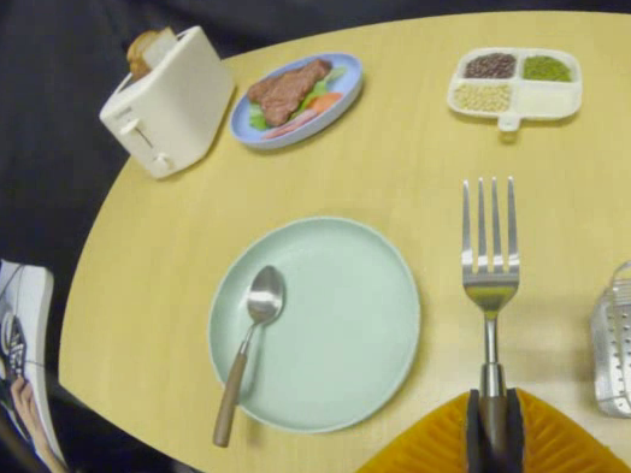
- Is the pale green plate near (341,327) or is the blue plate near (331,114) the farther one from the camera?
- Of the pale green plate near (341,327) and the blue plate near (331,114), the camera is farther from the blue plate.
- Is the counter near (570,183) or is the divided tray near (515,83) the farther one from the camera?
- Of the counter near (570,183) and the divided tray near (515,83), the camera is farther from the divided tray.
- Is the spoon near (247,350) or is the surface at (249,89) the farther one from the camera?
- Of the spoon near (247,350) and the surface at (249,89), the camera is farther from the surface at (249,89).
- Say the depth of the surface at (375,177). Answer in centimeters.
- Along the camera's viewing axis, the surface at (375,177) is 40.5 cm out.
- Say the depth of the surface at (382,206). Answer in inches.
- The surface at (382,206) has a depth from the camera of 14.9 in.
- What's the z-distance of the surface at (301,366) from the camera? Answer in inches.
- In this image, the depth of the surface at (301,366) is roughly 12.6 in.
